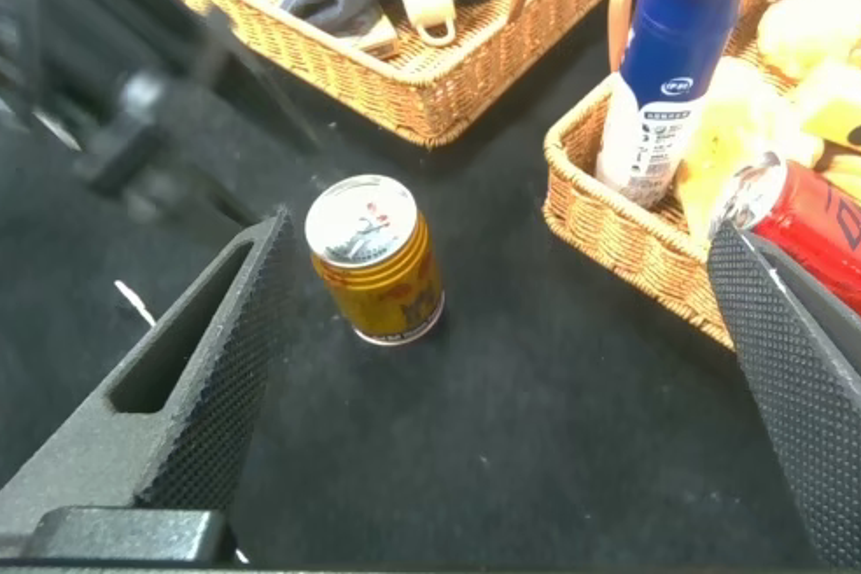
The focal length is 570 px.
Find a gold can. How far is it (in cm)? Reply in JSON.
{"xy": [371, 259], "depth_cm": 28.6}
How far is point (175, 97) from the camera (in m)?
0.229
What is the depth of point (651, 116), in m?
0.303
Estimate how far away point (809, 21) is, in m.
0.398
